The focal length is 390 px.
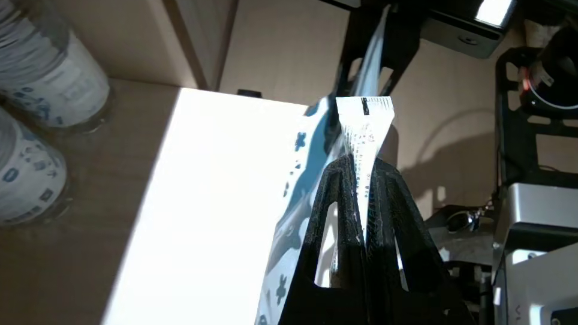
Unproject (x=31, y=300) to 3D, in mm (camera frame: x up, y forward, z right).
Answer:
(-103, 302, -190)

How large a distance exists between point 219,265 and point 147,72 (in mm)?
186

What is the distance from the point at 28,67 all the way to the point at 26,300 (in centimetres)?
16.9

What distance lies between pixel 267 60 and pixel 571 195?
3.396 feet

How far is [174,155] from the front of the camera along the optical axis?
1.142ft

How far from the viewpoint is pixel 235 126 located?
1.174 feet

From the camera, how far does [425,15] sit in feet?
0.603

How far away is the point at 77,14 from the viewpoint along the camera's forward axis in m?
0.309

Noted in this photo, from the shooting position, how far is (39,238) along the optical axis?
322mm

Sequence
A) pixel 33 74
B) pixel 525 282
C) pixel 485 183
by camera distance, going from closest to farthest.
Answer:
pixel 33 74 → pixel 525 282 → pixel 485 183

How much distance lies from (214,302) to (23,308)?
0.139 metres

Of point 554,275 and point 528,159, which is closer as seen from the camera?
point 554,275

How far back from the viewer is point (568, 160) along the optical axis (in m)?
0.479

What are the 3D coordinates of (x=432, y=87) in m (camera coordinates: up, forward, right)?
(0.253, 1.283, 0.481)

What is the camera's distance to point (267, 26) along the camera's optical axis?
1376 mm

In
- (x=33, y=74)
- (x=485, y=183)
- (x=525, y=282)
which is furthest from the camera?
(x=485, y=183)

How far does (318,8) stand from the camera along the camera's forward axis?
4.630 feet

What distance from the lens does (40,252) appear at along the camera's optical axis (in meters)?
0.318

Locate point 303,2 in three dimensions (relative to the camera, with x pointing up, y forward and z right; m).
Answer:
(0.572, 1.423, 0.054)

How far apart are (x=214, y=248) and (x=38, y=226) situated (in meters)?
0.141

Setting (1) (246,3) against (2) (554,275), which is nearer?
(2) (554,275)

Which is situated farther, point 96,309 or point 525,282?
point 525,282

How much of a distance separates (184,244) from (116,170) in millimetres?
91
